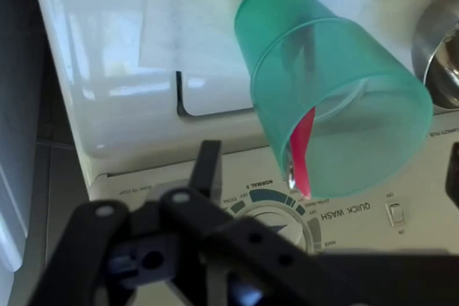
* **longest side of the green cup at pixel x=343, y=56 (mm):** 152
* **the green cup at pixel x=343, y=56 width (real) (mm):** 82
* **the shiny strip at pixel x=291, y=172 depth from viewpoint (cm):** 20.6
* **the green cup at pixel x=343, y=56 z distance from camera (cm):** 21.2
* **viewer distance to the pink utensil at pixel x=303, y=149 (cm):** 21.7
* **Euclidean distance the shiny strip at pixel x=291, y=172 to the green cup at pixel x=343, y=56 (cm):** 6.4
